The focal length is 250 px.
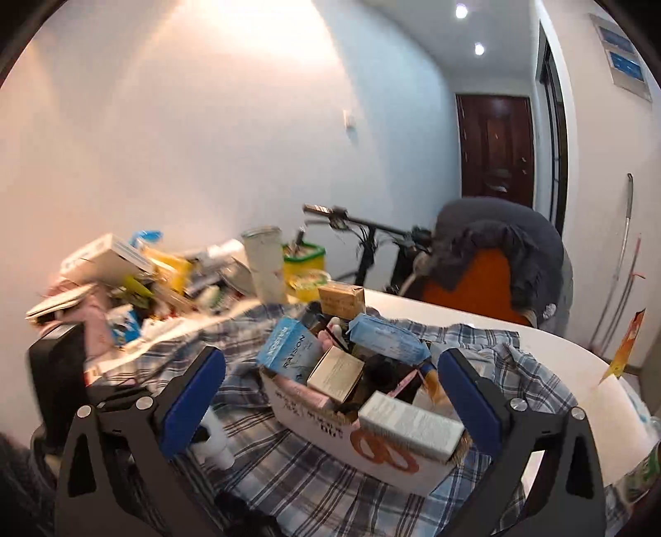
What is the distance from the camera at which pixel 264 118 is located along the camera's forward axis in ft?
2.847

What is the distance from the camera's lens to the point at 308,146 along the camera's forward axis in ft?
3.545

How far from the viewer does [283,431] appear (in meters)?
0.268

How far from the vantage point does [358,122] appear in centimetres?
130.3

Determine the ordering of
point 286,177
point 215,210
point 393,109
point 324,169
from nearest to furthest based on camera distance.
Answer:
point 215,210, point 286,177, point 324,169, point 393,109

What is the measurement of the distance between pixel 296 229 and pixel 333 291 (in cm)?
89.5

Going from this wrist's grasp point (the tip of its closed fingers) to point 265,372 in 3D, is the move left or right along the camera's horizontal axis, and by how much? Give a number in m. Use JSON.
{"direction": "left", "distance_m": 0.068}

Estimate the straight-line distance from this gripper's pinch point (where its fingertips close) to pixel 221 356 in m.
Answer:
0.056

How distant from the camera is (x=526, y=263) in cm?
50.1

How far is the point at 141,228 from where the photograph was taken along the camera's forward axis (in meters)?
0.630

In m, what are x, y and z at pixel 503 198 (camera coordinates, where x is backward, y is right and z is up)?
(-3.046, 2.619, 1.166)

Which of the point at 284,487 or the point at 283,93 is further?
the point at 283,93

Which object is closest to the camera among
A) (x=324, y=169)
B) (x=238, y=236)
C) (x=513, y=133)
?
(x=238, y=236)

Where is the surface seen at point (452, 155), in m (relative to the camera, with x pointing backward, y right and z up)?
(-2.879, 1.661, 1.625)

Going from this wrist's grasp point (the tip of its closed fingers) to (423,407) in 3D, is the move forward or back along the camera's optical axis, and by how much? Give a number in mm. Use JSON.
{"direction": "forward", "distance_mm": 60}

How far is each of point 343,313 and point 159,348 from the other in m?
0.370

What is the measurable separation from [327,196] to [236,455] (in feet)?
3.948

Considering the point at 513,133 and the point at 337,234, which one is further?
the point at 513,133

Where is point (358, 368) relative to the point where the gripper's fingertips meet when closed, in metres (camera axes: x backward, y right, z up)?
(-0.120, 0.029, -0.059)

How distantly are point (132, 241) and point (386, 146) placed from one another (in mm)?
1623

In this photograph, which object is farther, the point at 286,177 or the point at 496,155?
the point at 496,155

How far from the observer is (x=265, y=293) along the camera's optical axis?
20.82 inches

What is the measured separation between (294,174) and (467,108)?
3.507 m

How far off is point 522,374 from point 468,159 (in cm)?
394.6

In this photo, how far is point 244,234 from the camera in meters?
0.501

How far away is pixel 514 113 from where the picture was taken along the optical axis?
7.720 ft

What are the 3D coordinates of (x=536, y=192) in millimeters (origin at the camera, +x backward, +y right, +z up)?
(-2617, 2983, 1202)
